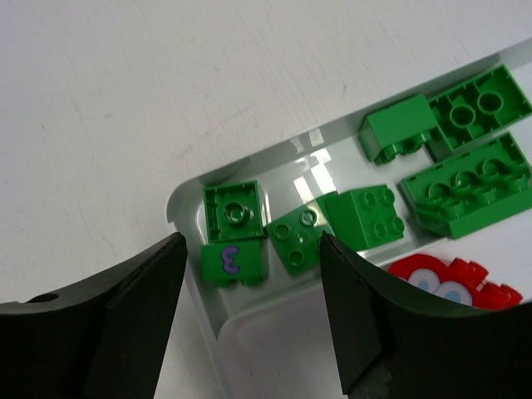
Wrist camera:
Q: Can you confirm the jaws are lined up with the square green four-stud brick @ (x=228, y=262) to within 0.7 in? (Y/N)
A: N
